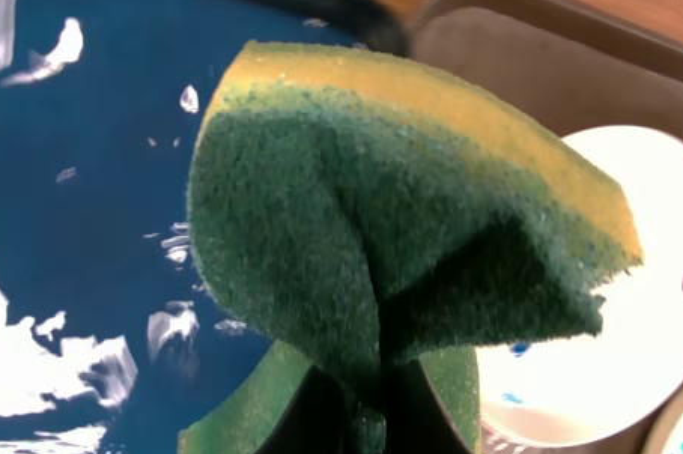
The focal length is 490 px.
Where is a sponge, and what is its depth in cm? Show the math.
Position in the image: (409, 230)
Endpoints: (212, 100), (554, 337)
Span in the image = √((554 − 212)² + (337 − 100)²) = 416 px
Real span ≈ 6.7 cm
Depth = focal length × real span ÷ span in the image = 490 × 6.7 ÷ 416 = 7.9 cm
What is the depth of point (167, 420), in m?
0.232
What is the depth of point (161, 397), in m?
0.229
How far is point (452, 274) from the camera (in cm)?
7.9
